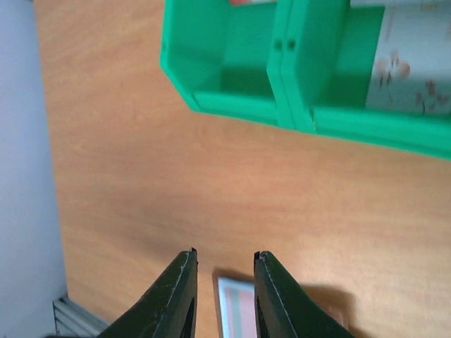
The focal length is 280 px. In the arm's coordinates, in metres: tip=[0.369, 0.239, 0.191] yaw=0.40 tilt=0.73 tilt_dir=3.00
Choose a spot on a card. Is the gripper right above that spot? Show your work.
Card: at (411, 75)
Where the gripper would land: (353, 191)
Offset right in the image ~ 0.036 m
Offset up in the image ~ 0.089 m
Image right, in the arm's axes = (cos(yaw), sin(yaw)) = (cos(0.40), sin(0.40)) = (0.921, 0.389)
Image up, in the arm's axes = (-sin(yaw), cos(yaw)) = (-0.389, 0.921)
Move = offset right * image right + offset up * image up = 0.036 * (0.921, 0.389) + 0.089 * (-0.389, 0.921) = (-0.001, 0.096) m
Target = tip + move = (0.369, 0.239) + (-0.001, 0.096) = (0.368, 0.335) m
Length of the move = sqrt((-0.001)**2 + 0.096**2) = 0.096 m
Lined up (within 0.02 m)? 0.096 >= 0.02, so no
